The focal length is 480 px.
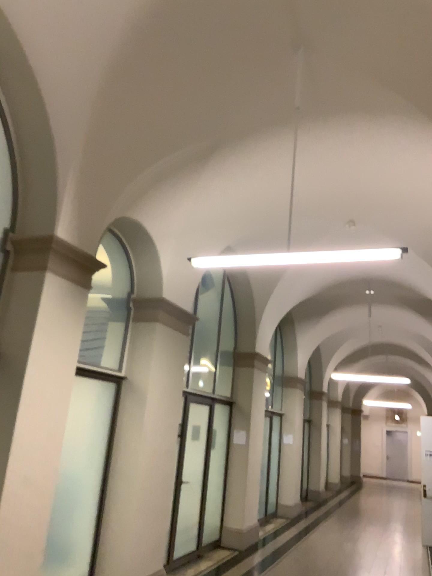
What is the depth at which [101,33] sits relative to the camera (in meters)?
3.41

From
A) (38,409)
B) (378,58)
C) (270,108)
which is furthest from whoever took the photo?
(270,108)

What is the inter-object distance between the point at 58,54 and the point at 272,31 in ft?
5.23

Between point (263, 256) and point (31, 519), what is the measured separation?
2469mm

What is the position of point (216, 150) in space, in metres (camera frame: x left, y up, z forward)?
(-0.01, 1.31, 4.84)

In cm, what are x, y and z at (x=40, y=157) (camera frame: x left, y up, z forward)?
(133, 95, 369)

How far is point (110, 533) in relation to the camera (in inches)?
184

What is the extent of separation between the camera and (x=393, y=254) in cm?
324

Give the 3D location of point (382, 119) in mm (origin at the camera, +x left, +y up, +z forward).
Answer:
(-1526, 1483, 4406)

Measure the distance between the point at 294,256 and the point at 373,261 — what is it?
1.75 feet

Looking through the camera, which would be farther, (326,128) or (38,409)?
(326,128)

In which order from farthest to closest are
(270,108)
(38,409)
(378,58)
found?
(270,108) > (378,58) > (38,409)

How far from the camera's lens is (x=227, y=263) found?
369 centimetres

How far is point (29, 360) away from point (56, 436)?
606 mm

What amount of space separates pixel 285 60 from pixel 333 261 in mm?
1797

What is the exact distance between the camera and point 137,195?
15.2ft

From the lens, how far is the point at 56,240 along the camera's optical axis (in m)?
3.70

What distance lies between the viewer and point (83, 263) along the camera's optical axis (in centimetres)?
394

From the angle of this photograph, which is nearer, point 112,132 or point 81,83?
point 81,83

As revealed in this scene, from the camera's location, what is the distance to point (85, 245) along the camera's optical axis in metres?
3.96

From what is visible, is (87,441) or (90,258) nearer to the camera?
(90,258)

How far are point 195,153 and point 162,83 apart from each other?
96 cm

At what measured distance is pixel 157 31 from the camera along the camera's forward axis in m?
3.51
